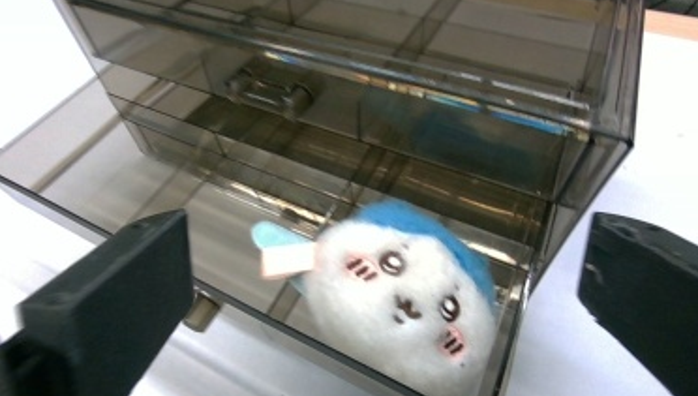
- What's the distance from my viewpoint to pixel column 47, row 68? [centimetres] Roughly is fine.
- 33 centimetres
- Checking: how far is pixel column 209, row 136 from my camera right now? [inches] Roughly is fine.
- 8 inches
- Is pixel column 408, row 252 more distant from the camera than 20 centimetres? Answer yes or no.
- no
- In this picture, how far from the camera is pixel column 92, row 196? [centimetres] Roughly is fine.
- 24 centimetres
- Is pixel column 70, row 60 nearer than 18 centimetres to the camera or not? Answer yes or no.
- no
